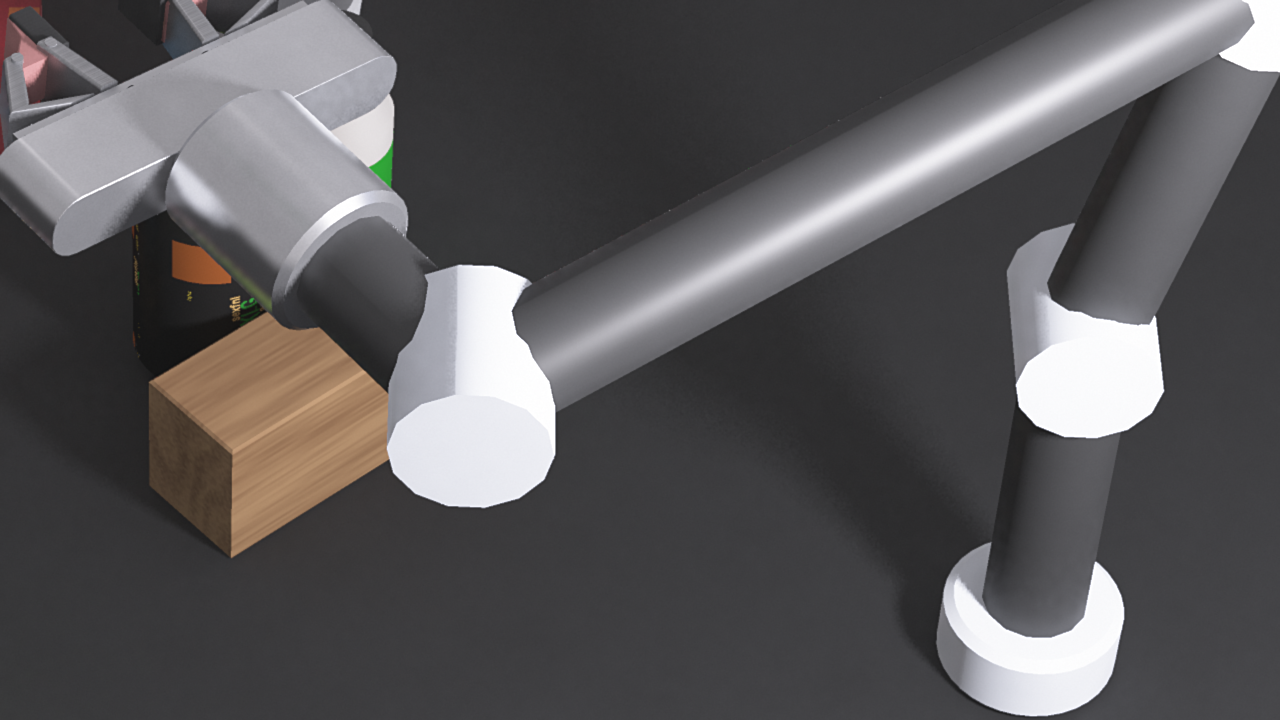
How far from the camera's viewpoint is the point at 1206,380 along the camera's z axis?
2262 millimetres

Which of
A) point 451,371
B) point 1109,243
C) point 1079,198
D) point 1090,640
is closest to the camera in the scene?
point 451,371

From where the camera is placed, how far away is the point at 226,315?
217.5 centimetres

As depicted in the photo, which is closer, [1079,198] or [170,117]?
[170,117]

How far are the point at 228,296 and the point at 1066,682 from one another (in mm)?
392

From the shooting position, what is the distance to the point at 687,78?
2376mm

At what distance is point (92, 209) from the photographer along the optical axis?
5.891ft

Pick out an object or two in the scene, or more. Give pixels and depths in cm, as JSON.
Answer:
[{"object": "block", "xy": [262, 430], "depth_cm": 211.2}]

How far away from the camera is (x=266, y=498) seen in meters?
2.142

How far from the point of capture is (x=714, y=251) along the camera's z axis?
1775 mm

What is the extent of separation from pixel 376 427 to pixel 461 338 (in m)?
0.429

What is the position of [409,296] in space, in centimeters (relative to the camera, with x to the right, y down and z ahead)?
(-8.0, -2.2, 176.7)

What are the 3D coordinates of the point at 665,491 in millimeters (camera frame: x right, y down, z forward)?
(11, 57, 2194)

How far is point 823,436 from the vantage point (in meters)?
2.223

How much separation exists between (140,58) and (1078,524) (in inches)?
21.69

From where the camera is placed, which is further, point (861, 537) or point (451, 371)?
point (861, 537)

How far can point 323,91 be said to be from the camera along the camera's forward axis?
1.849 m

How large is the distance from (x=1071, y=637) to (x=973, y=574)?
51mm
